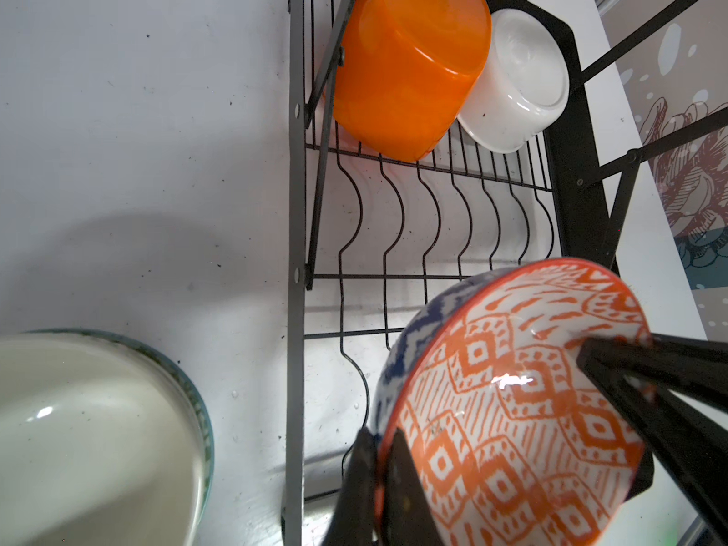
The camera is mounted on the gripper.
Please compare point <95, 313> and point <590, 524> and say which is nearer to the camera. The nearer one is point <590, 524>.
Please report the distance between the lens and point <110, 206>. The depth is 194 millimetres.
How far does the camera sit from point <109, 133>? Estimated at 199 millimetres.
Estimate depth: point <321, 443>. About 215 millimetres from the camera.
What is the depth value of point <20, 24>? The camera is 192 millimetres from point <20, 24>.
